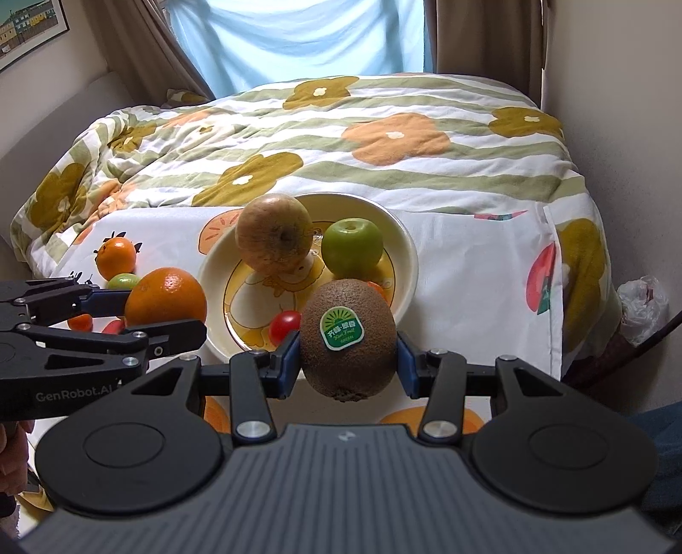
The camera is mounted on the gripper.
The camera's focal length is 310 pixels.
[INFO] the surface at (93, 108) distance from viewpoint: 110.5cm.
[INFO] range to the surface at (470, 142): 73.2cm.
[INFO] the surface at (203, 357) depth estimate: 26.1cm.
[INFO] depth difference (the surface at (229, 76) farther than the surface at (551, 35)): 67.4cm.
[INFO] camera depth of the surface at (181, 68): 134.5cm.
[INFO] the surface at (551, 35) to the surface at (229, 76) straight line: 159.0cm.
[INFO] the surface at (183, 124) depth: 108.6cm.
[INFO] the surface at (203, 357) / the surface at (93, 108) distance: 168.2cm.
